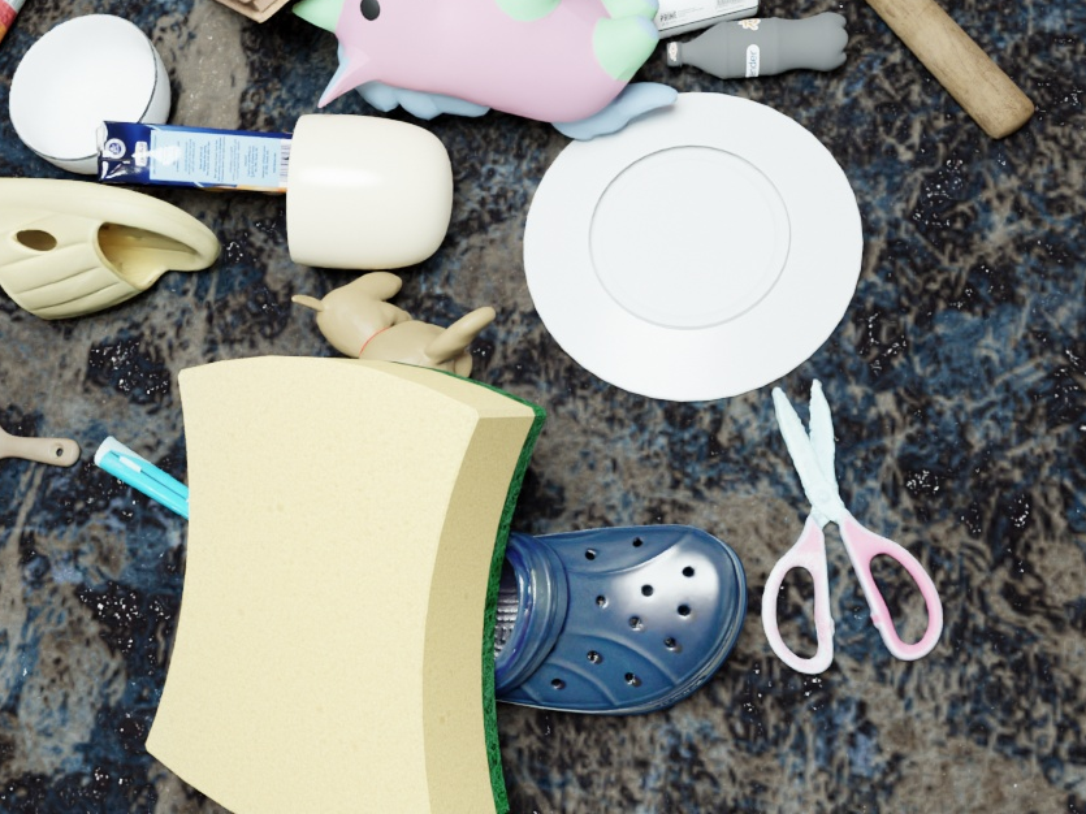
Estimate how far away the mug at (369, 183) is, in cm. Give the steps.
Edge pixels: (285, 191), (453, 191)
Real size ≈ 10.9 cm
Size in the image = 453 − 285 = 168 px
Focal length ≈ 1190 px
Depth = focal length × real size / size in the image = 1190 × 10.9 / 168 = 77.2 cm
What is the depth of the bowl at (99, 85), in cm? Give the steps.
Edge pixels: (19, 138), (150, 40)
Real size ≈ 11.7 cm
Size in the image = √((150 − 19)² + (138 − 40)²) = 164 px
Depth = focal length × real size / size in the image = 1190 × 11.7 / 164 = 84.9 cm
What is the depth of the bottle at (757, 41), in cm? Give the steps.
Edge pixels: (665, 55), (847, 39)
Real size ≈ 11.7 cm
Size in the image = √((847 − 665)² + (55 − 39)²) = 183 px
Depth = focal length × real size / size in the image = 1190 × 11.7 / 183 = 76.1 cm
